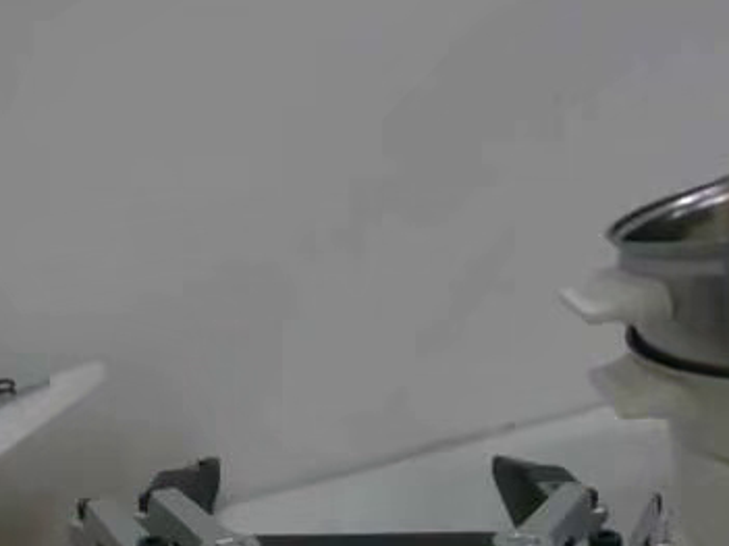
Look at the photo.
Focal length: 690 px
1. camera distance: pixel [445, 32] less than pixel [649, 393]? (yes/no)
No
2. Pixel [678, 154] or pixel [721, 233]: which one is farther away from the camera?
pixel [678, 154]
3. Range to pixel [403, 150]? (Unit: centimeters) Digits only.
72.7
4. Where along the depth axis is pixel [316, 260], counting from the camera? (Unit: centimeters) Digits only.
74.4
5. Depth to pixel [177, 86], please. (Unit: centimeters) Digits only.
72.6
